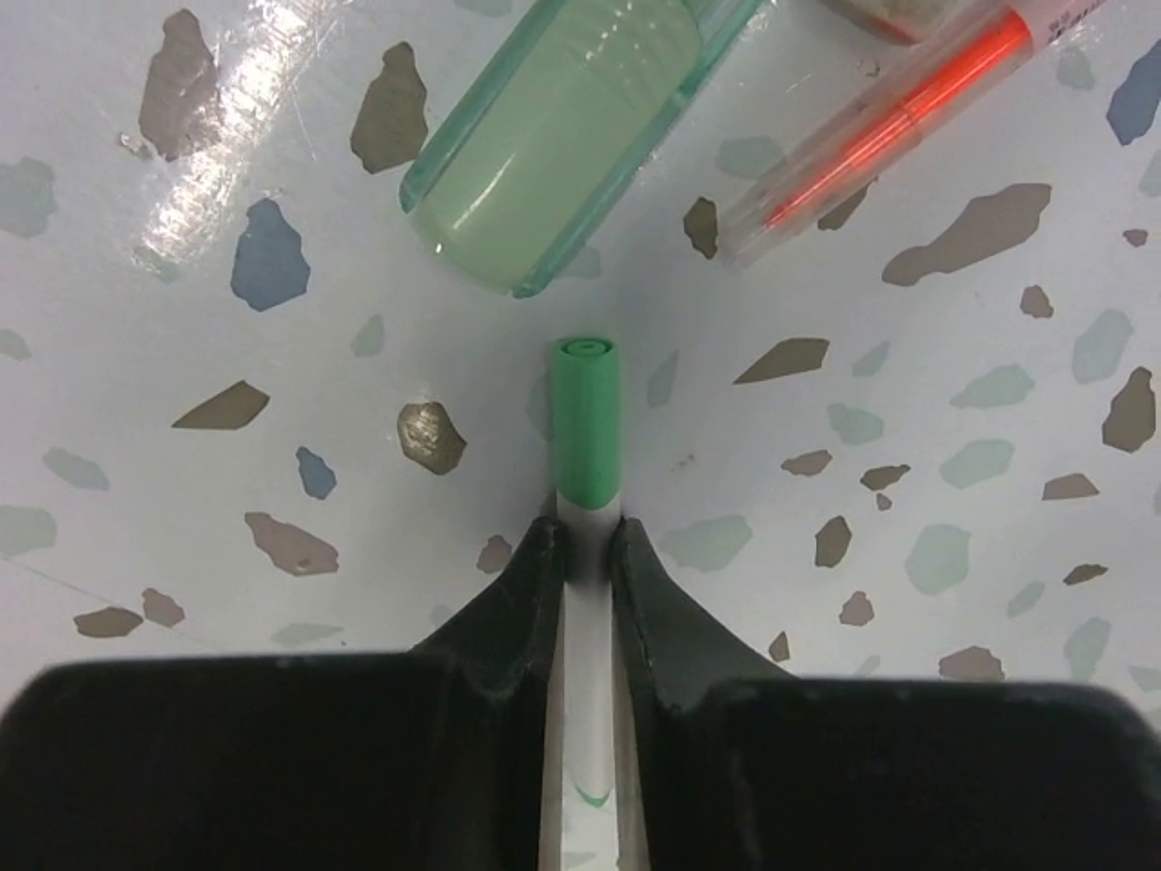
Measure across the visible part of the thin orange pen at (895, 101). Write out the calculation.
True size ~ 1.1 cm
Edges: (880, 82), (922, 136)
Size in the image = sqrt((922 - 880)**2 + (136 - 82)**2) = 68 px
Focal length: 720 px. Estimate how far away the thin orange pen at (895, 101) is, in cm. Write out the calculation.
Depth = focal length * true size / size in the image = 720 * 1.1 / 68 = 11.6 cm
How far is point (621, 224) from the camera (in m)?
0.122
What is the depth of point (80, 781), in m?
0.030
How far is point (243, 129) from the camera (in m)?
0.110
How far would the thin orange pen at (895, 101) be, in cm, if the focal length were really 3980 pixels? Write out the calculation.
Depth = focal length * true size / size in the image = 3980 * 1.1 / 68 = 64.4 cm
